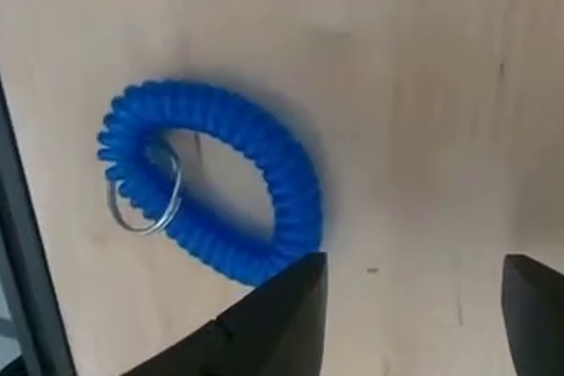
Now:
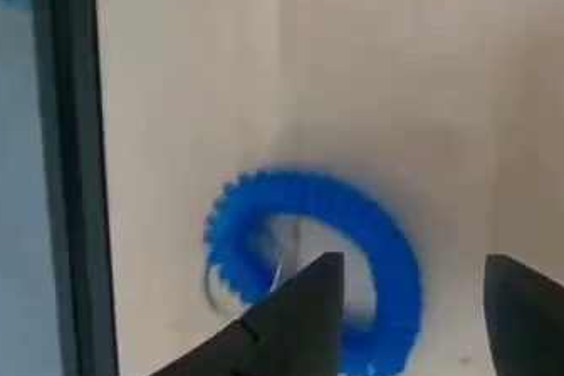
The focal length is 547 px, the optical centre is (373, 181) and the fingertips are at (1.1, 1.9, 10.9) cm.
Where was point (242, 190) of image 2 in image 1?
[132, 106]
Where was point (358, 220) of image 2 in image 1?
[251, 134]
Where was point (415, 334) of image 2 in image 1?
[317, 246]
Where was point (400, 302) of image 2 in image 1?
[300, 216]
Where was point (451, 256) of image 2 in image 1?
[350, 168]
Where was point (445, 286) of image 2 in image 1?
[345, 196]
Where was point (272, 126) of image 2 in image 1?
[156, 40]
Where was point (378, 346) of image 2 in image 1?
[279, 258]
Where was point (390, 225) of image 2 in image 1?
[285, 138]
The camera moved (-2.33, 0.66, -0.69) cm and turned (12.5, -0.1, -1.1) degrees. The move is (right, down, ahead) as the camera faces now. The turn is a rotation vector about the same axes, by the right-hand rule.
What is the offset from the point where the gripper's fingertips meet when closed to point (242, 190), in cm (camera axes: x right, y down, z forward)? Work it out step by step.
Match in image 1: (132, 106)
Lens distortion: small
Corrected for the turn = (132, 106) rotated by (-12.5, 0.1, 1.1) degrees = (135, 221)
Parallax in x = 135 − 242 = -107 px
Pixels from centre = 135 − 373 = -238 px
Depth = (focal length × move right − pixels from centre × move ahead) ÷ parallax = (547 × (-2.33) − (-238) × (-0.69)) ÷ (-107) = (-1274.51 − 164.22) ÷ (-107) = -1438.73 ÷ (-107) = 13.4 cm
Right of the camera = (x − centre x) × depth ÷ focal length = (242 − 373) × 13.4 ÷ 547 = -3.2 cm
Down from the camera = (y − centre y) × depth ÷ focal length = (190 − 181) × 13.4 ÷ 547 = 0.2 cm
From the fingertips = (right, down, depth) − fingertips = (-3.2, 0.2, 13.4) − (1.1, 1.9, 10.9) = (-4.3, -1.7, 2.5) cm
Between the fingers? no
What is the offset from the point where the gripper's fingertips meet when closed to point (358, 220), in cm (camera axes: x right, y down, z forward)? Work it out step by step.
Match in image 1: (251, 134)
Lens distortion: small
Corrected for the turn = (251, 134) rotated by (-12.5, 0.1, 1.1) degrees = (251, 252)
Parallax in x = 251 − 358 = -107 px
Pixels from centre = 251 − 373 = -122 px
Depth = (focal length × move right − pixels from centre × move ahead) ÷ parallax = (547 × (-2.33) − (-122) × (-0.69)) ÷ (-107) = (-1274.51 − 84.18) ÷ (-107) = -1358.69 ÷ (-107) = 12.7 cm
Right of the camera = (x − centre x) × depth ÷ focal length = (358 − 373) × 12.7 ÷ 547 = -0.3 cm
Down from the camera = (y − centre y) × depth ÷ focal length = (220 − 181) × 12.7 ÷ 547 = 0.9 cm
From the fingertips = (right, down, depth) − fingertips = (-0.3, 0.9, 12.7) − (1.1, 1.9, 10.9) = (-1.4, -1.0, 1.8) cm
Between the fingers? no
